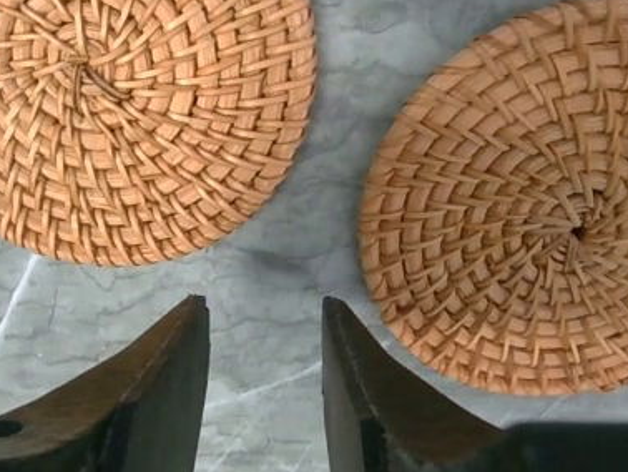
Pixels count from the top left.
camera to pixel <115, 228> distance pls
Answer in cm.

About 15.6 cm.

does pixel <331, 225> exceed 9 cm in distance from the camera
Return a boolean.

true

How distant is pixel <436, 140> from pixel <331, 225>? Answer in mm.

Best guess: 33 mm.

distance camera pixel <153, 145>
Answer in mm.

Maybe 145 mm.

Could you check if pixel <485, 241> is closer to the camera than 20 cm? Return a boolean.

true

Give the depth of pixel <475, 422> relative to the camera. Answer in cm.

That's 8.0 cm.

